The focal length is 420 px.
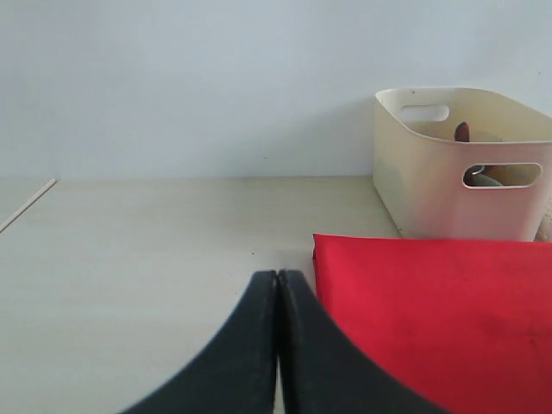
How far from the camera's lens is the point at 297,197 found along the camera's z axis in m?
0.639

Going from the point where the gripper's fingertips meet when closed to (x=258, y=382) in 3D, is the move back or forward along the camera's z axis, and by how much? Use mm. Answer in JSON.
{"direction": "back", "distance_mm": 54}

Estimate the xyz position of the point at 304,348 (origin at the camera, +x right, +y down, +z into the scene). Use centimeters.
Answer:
(0.6, 2.9, 7.7)

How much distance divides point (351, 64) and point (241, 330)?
597 millimetres

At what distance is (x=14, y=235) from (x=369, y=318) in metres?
0.450

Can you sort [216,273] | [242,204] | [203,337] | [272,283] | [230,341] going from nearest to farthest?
[230,341] → [272,283] → [203,337] → [216,273] → [242,204]

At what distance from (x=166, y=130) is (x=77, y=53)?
0.533ft

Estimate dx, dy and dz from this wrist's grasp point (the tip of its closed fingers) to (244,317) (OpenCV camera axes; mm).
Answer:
(-8, -5, -31)

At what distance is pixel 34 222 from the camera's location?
578 millimetres

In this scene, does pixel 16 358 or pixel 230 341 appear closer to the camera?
pixel 230 341

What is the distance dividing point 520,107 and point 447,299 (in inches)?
12.00

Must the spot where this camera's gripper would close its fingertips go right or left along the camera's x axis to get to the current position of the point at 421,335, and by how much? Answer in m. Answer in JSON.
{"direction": "right", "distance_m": 0.127}

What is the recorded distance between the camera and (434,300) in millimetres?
413

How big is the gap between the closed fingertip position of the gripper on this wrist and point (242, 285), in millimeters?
304

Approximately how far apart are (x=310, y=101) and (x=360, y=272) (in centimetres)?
30.5

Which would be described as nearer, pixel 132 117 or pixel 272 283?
pixel 272 283

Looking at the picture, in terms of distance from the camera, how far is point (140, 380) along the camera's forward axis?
347 millimetres

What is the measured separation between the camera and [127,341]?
1.270 feet

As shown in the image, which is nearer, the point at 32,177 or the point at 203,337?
the point at 203,337

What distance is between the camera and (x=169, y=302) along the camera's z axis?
431mm

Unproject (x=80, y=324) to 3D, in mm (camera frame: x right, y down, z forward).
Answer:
(-184, 130, 407)

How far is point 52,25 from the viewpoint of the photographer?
59.6 cm

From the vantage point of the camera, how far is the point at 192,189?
0.668m

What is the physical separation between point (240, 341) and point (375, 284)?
376 millimetres

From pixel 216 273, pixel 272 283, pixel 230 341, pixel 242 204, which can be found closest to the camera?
pixel 230 341

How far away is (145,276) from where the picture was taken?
18.40 inches

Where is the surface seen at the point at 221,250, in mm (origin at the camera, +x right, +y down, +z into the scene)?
(-64, 75, 510)
